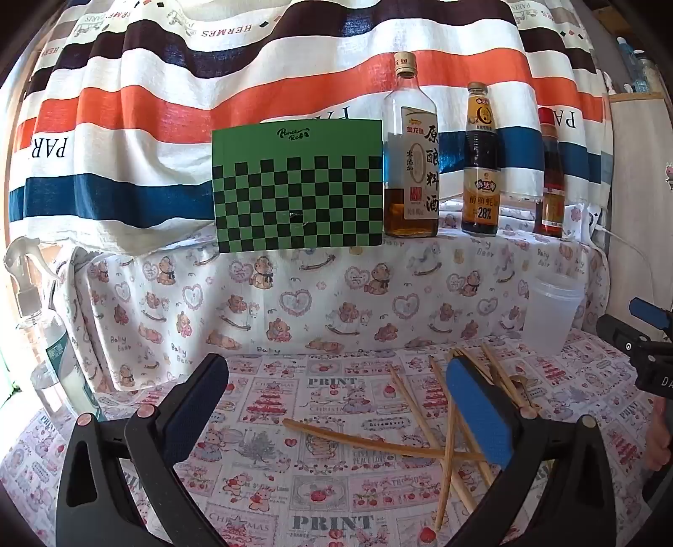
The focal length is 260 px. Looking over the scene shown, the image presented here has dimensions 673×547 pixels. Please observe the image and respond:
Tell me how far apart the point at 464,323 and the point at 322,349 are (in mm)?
200

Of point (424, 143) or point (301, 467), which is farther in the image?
point (424, 143)

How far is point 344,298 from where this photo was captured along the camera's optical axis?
296 mm

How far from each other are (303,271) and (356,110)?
23.7 centimetres

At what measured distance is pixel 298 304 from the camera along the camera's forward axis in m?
0.294

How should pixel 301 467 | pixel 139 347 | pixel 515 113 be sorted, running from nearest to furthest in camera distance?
1. pixel 301 467
2. pixel 515 113
3. pixel 139 347

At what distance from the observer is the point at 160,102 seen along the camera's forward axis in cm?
22.8

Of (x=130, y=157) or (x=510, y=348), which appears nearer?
(x=130, y=157)

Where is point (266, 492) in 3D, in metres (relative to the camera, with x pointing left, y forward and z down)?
(0.050, 0.137, 0.155)

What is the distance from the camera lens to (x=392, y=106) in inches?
9.92

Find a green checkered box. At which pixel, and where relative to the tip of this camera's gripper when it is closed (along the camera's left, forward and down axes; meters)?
(299,189), offset (0.035, 0.108, -0.123)

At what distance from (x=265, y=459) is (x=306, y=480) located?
3.9 centimetres

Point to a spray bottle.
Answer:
(42, 328)

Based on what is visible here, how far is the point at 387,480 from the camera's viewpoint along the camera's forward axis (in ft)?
0.488

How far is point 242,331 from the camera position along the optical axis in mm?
302

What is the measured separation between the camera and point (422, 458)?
6.48 inches

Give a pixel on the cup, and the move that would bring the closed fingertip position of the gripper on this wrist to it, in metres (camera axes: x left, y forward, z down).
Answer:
(551, 312), offset (-0.287, 0.121, 0.006)

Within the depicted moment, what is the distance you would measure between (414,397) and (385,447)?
7.7 centimetres

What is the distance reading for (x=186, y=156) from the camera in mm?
275

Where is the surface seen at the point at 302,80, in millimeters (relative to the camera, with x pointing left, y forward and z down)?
(45, 276, -278)
